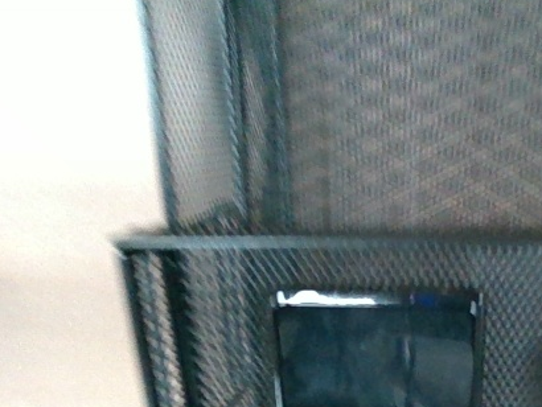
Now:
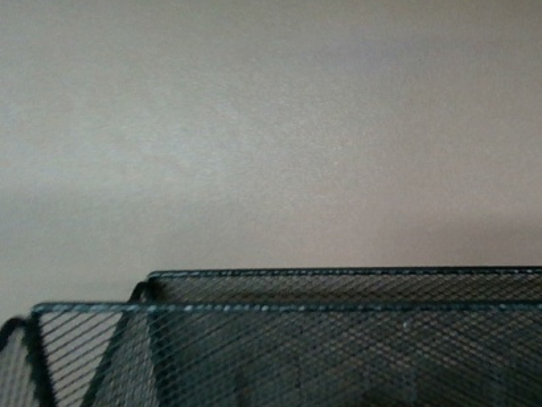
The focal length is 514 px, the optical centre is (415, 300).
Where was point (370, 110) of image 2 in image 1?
out of view
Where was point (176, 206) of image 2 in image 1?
out of view
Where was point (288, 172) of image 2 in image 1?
out of view
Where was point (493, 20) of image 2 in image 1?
out of view
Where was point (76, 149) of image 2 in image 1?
out of view
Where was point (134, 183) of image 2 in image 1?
out of view
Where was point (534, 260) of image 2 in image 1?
out of view
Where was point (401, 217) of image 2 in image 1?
out of view
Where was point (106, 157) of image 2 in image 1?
out of view
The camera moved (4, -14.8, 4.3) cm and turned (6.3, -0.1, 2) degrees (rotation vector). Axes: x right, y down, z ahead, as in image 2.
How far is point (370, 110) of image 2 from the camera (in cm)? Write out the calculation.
Match in image 1: out of view, so can't triangulate
Depth ≈ 21.1 cm
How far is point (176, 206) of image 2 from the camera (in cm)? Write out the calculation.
Match in image 1: out of view, so can't triangulate
Depth ≈ 22.0 cm
